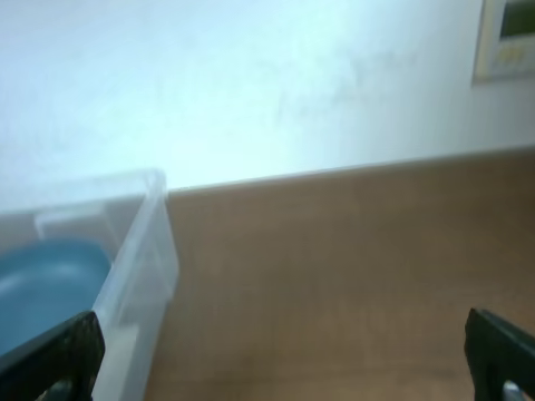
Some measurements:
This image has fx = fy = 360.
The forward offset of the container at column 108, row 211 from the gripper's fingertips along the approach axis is 33.8 centimetres.
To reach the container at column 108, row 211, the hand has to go left.
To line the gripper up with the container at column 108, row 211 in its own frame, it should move 21.4 centimetres to the left and 13.2 centimetres down.
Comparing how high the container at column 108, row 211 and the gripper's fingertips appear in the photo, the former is higher.
